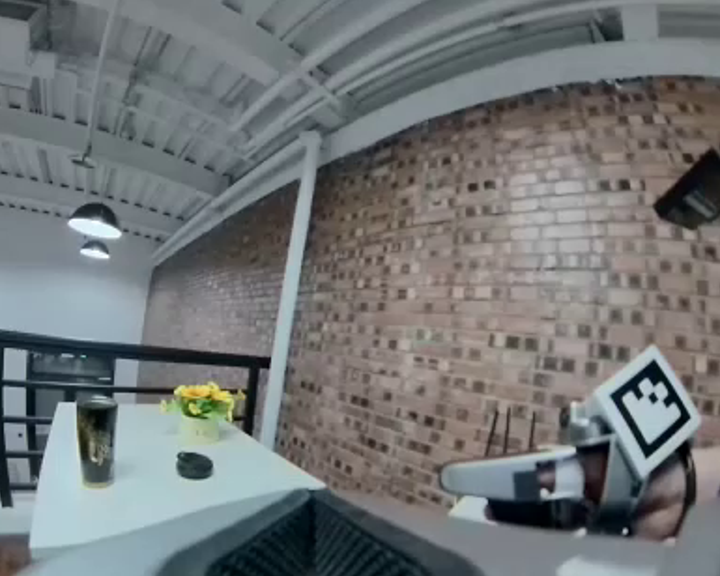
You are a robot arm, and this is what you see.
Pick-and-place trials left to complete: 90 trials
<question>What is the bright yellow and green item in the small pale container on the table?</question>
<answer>Yellow flowers with green leaves</answer>
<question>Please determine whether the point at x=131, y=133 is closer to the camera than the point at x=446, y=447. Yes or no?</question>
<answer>No</answer>
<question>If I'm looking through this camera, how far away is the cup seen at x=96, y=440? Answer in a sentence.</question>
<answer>The distance between the lens and the cup seen at x=96, y=440 is 1.0 feet.</answer>
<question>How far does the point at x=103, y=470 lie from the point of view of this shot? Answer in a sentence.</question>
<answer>The camera is separated from the point at x=103, y=470 by 1.0 feet.</answer>
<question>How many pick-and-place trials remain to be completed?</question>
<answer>90 trials</answer>
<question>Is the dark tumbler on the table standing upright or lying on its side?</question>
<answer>Standing upright</answer>
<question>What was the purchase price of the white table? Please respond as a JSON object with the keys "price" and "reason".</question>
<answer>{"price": null, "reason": "The purchase price of the table cannot be determined from the photo."}</answer>
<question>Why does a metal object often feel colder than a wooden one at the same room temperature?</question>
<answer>Metal conducts heat away from the skin more quickly than wood does.</answer>
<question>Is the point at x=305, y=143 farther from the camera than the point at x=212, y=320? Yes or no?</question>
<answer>No</answer>
